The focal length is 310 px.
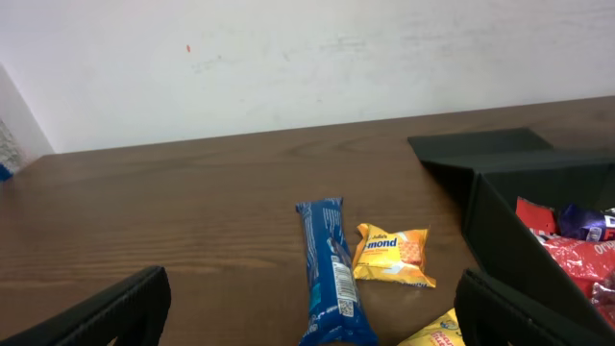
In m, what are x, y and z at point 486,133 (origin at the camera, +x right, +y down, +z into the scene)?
(0.292, -0.067, 0.513)

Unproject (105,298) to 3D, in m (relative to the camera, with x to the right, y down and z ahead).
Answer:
(-0.047, 0.029, 0.071)

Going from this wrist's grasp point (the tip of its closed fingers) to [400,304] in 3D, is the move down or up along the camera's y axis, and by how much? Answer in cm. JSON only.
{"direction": "down", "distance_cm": 8.0}

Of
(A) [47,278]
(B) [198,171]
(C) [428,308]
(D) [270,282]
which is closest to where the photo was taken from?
(C) [428,308]

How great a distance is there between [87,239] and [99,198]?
0.10 metres

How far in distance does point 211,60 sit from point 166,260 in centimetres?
36.3

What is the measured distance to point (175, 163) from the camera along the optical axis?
0.54 meters

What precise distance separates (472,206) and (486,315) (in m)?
0.25

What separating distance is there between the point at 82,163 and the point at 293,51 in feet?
1.46

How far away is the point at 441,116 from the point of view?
1.919 ft

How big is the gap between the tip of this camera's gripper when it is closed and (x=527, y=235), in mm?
197

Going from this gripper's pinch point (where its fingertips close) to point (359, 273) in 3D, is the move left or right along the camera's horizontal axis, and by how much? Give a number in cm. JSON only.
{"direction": "right", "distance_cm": 4.6}

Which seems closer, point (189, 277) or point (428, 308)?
point (428, 308)

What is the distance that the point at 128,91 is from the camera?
579mm

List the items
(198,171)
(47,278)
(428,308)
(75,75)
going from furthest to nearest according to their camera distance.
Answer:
(75,75) > (198,171) > (47,278) > (428,308)

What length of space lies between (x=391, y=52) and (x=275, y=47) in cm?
20.4

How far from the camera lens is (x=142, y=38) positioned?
0.53 metres

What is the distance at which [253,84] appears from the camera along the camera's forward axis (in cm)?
57.3

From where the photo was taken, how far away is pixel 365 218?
367 millimetres

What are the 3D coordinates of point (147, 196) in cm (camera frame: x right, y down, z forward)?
(-24.1, 3.4, 46.0)

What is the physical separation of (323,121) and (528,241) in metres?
0.44

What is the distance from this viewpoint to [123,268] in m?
0.34

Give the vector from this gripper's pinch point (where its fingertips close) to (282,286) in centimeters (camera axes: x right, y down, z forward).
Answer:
(-2.6, 7.4, 20.2)

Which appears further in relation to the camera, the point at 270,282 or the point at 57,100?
the point at 57,100

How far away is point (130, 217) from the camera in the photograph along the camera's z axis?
41.7 centimetres

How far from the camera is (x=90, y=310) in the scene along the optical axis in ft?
0.21

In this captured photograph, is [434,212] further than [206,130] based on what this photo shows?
No
